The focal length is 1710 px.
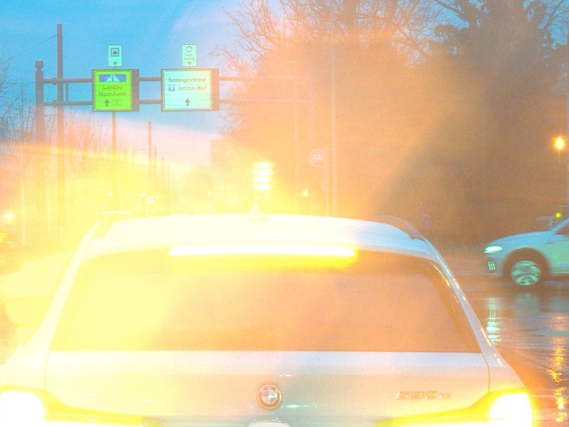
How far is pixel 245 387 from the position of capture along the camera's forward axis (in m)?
4.87

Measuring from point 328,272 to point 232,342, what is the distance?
339mm

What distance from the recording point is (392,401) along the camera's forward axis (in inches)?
192

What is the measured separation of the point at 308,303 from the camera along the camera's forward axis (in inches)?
194

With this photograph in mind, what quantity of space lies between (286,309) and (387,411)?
0.41 metres

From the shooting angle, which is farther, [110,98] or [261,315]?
[110,98]

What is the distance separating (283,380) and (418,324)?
1.35 feet

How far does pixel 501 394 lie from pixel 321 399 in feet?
1.72

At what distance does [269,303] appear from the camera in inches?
194

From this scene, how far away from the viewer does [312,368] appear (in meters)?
4.89

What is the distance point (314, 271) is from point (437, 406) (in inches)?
20.4

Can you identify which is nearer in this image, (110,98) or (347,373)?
(347,373)

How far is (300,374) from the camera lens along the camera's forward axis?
4882 mm

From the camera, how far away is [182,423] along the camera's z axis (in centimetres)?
483

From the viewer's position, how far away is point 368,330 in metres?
4.92

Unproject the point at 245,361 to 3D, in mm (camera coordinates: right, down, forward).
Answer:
(-111, 419, 4881)

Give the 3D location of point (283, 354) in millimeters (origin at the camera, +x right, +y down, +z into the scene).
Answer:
(-2, 400, 4889)

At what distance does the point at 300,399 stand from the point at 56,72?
214 ft

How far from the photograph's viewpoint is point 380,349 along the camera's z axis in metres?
4.92

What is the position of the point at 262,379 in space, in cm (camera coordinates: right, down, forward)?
(-6, 47, 487)
